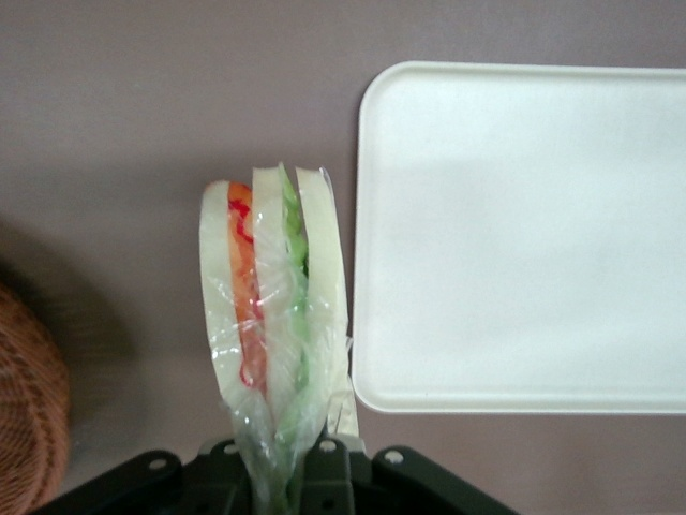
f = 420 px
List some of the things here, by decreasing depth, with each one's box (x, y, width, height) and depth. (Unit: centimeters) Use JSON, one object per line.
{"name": "white tray", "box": [353, 62, 333, 351], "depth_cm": 30.9}
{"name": "brown wicker basket", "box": [0, 283, 69, 232], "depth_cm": 27.8}

